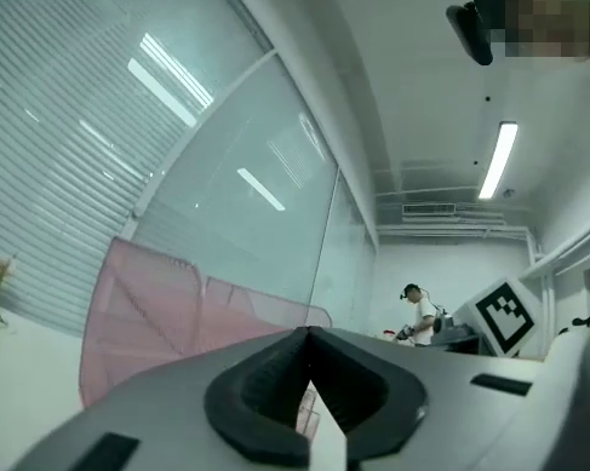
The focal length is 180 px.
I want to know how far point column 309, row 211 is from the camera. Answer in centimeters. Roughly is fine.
125 centimeters

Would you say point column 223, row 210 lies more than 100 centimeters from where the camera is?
no

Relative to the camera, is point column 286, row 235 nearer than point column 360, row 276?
yes

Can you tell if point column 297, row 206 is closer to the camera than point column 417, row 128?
yes

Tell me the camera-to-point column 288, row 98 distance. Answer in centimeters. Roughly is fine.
104 centimeters

